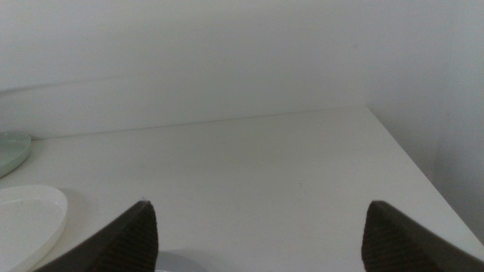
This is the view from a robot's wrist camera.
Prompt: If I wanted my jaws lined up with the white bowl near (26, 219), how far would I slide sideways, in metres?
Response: About 0.276 m left.

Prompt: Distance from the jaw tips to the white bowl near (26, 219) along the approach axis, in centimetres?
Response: Around 26.4 cm forward.

